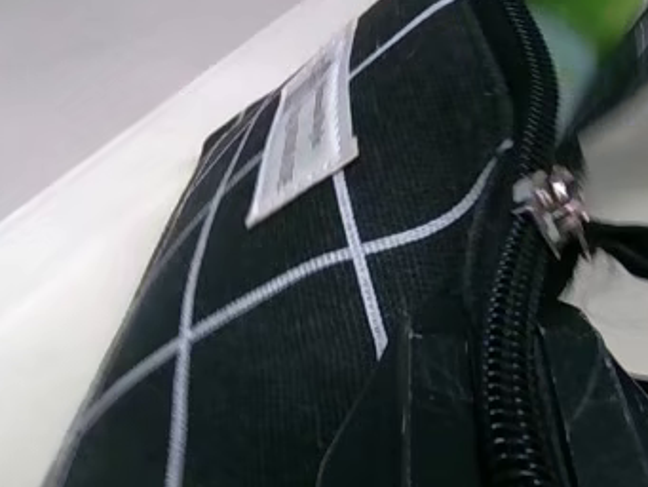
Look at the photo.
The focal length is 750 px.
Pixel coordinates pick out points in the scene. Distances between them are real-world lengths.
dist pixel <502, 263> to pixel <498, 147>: 3.4 centimeters.
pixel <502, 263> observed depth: 8.4 centimeters.
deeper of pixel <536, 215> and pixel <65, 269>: Pixel <65, 269>.
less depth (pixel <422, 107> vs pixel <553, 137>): Pixel <553, 137>.
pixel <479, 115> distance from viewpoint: 12.2 centimeters.
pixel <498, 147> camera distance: 11.3 centimeters.
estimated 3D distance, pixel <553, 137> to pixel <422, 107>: 3.5 centimeters.
